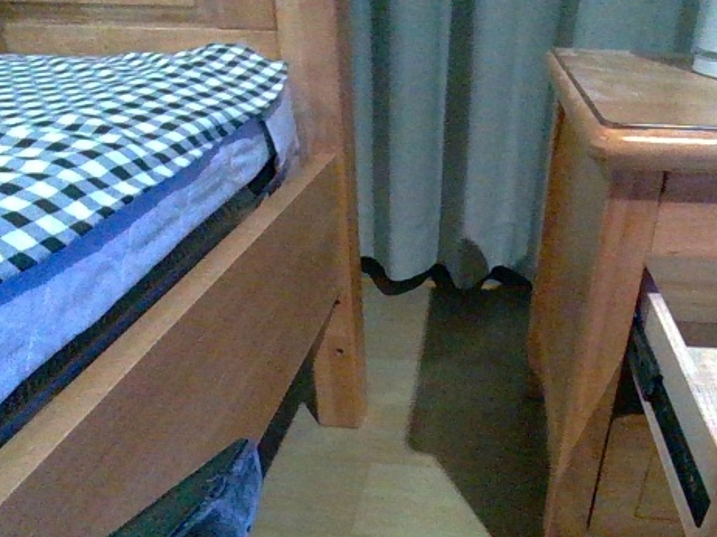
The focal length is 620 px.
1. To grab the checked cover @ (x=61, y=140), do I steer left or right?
left
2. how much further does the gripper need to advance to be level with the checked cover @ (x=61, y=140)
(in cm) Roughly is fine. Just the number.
26
